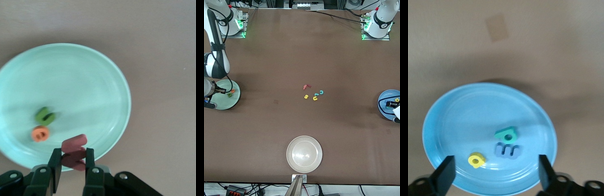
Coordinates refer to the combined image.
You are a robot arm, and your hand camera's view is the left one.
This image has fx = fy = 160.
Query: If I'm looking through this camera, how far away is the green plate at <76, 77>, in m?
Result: Depth: 0.229 m.
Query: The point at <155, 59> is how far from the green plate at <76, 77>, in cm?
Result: Looks like 12.7 cm.
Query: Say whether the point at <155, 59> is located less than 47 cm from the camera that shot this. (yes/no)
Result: Yes.
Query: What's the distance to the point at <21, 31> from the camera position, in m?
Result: 0.193 m or so.
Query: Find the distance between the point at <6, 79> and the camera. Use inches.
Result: Close to 7.5 in.
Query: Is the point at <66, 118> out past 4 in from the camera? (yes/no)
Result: Yes.
